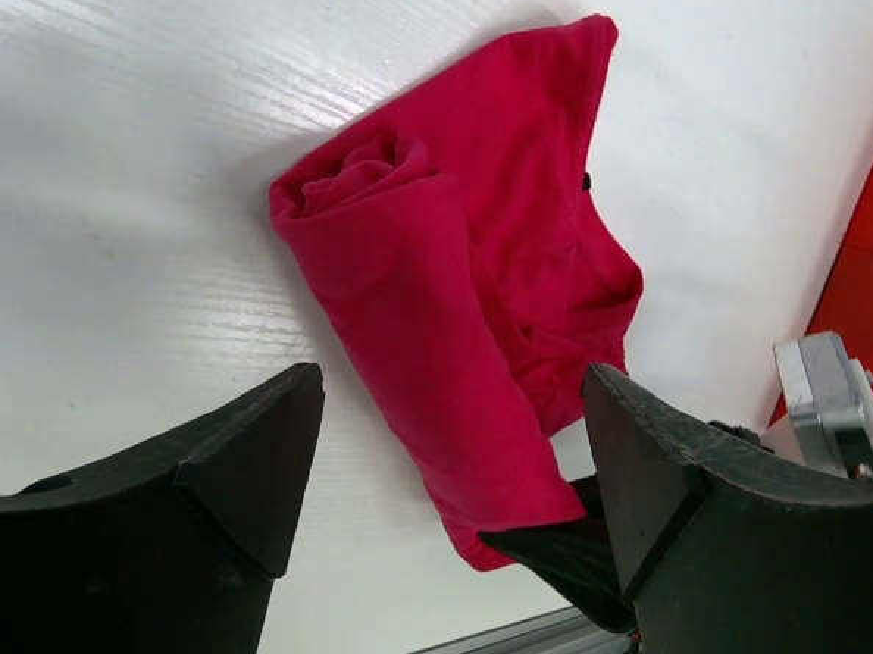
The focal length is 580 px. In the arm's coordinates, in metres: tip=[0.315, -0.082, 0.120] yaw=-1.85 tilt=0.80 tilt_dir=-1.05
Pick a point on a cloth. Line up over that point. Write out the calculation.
Cloth: at (501, 282)
Going straight down, the gripper lands at: (332, 295)
Gap right in the picture ~ 0.095 m
Gap up in the picture ~ -0.018 m (as if seen from straight overhead; perspective puts the point's pixel above the landing spot)
Picture right, in the arm's axes = (cos(yaw), sin(yaw)) = (cos(-1.85), sin(-1.85)) = (-0.276, -0.961)
Picture up, in the arm's axes = (-sin(yaw), cos(yaw)) = (0.961, -0.276)
Move = gap right * picture right + gap up * picture up = 0.095 * (-0.276, -0.961) + (-0.018) * (0.961, -0.276) = (-0.044, -0.086) m
Target = tip + move = (0.315, -0.082) + (-0.044, -0.086) = (0.271, -0.168) m
Distance to move = sqrt((-0.044)**2 + (-0.086)**2) = 0.097 m
Lined up before moving (within 0.02 m)? 0.097 >= 0.02, so no
